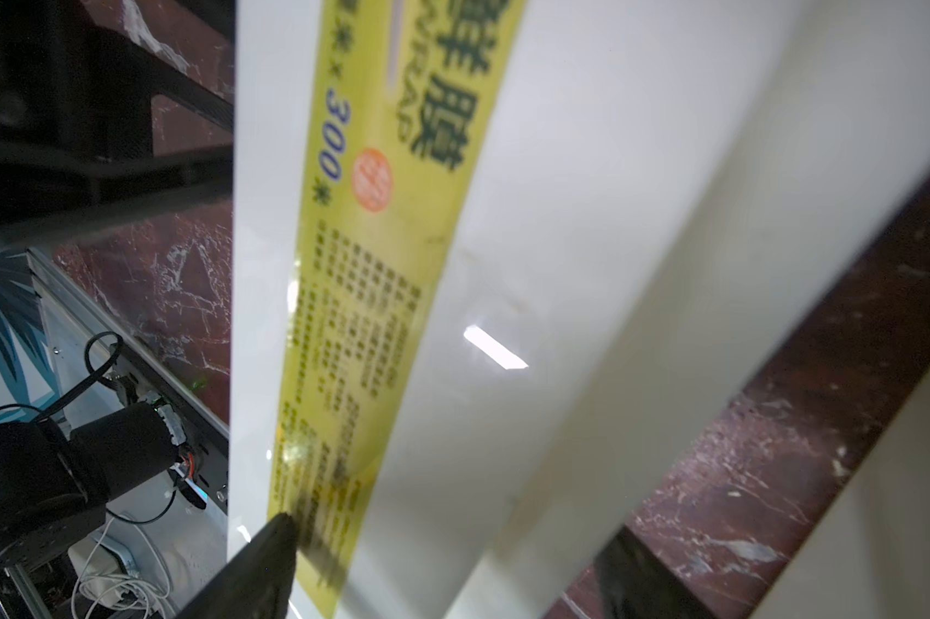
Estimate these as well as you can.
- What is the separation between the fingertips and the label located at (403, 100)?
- 3.6in away.
